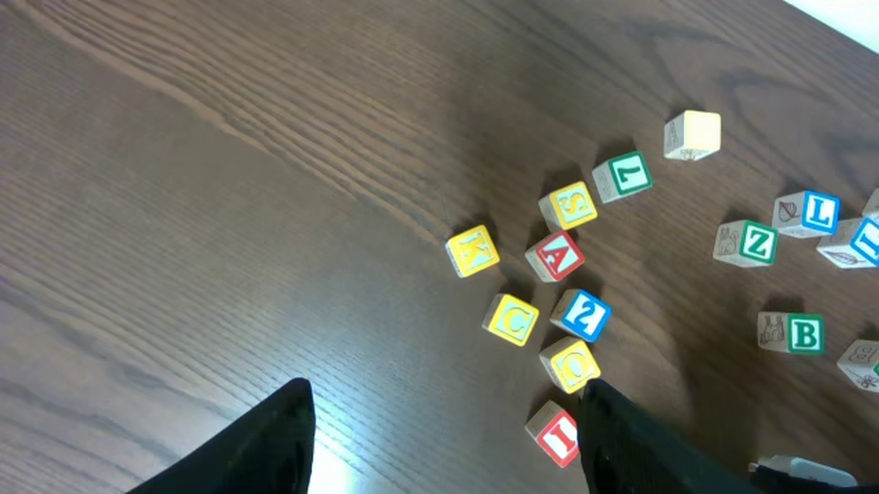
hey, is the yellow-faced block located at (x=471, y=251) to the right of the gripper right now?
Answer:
Yes
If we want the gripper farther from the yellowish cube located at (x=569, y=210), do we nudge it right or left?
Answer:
Left
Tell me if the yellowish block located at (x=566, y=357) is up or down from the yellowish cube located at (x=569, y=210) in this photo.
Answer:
Down
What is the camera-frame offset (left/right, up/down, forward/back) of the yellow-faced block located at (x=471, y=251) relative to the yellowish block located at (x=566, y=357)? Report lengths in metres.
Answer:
0.069 meters left; 0.077 meters up; 0.002 meters forward
